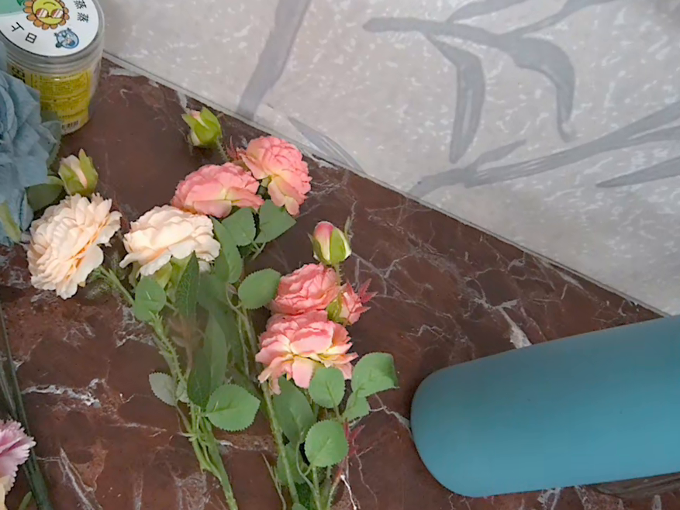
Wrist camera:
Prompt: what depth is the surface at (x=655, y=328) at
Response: 33.8 cm

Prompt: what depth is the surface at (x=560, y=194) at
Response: 59.5 cm

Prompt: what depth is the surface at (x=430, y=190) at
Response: 60.2 cm

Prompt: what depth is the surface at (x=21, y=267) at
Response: 35.3 cm

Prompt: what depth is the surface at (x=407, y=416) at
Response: 47.4 cm

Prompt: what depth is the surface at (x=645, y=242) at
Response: 64.2 cm

